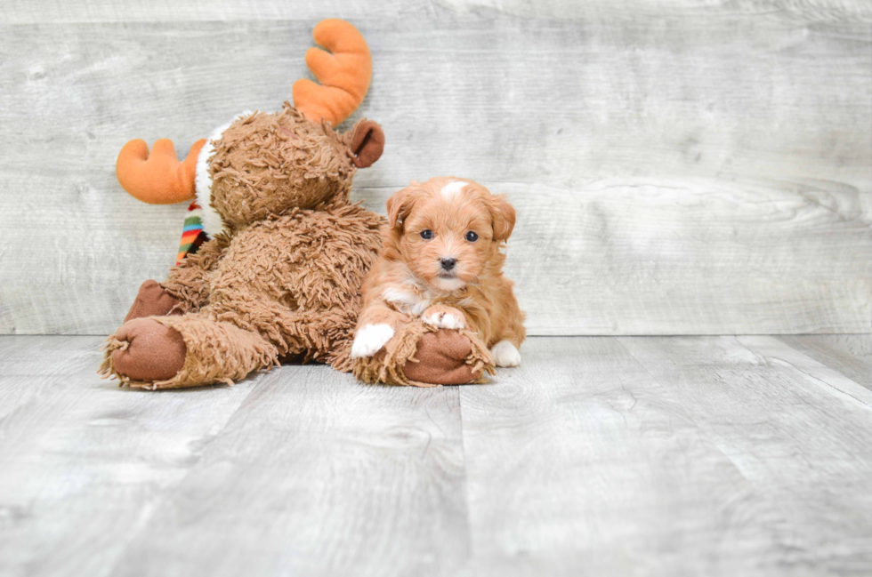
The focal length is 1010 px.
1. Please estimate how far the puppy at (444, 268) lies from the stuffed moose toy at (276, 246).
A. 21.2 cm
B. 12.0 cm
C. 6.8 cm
A
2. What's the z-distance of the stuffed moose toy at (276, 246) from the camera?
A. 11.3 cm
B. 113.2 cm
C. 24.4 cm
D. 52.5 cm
B
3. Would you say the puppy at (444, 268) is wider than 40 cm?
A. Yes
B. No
B
